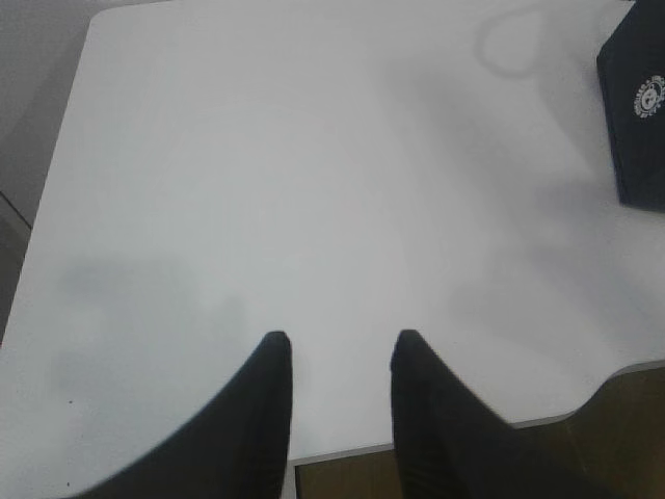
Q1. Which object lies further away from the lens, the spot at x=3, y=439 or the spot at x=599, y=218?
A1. The spot at x=599, y=218.

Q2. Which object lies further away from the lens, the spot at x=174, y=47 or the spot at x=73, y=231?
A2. The spot at x=174, y=47.

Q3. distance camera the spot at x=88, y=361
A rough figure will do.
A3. About 40 centimetres.

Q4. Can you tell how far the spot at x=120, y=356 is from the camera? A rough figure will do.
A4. About 40 centimetres.

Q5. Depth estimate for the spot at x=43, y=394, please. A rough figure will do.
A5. About 39 centimetres.

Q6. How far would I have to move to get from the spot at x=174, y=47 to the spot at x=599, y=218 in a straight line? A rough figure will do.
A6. About 51 centimetres.

